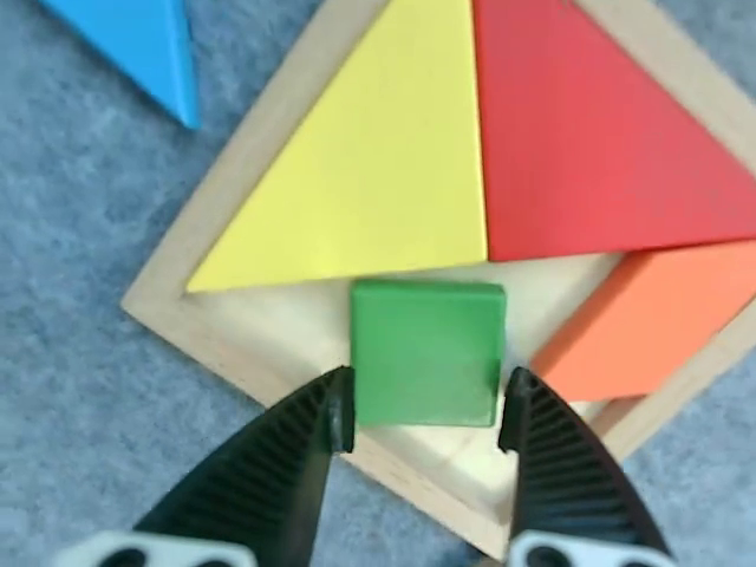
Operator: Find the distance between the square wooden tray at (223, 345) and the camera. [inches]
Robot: around 4.9 inches
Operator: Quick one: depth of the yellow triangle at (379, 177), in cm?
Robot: around 11.2 centimetres
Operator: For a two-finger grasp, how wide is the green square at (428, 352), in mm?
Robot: around 36 millimetres
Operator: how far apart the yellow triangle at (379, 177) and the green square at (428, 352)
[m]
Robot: around 0.042 metres
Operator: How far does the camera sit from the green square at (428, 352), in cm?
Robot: around 12.4 centimetres
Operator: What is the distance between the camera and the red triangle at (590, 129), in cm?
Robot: around 10.9 centimetres
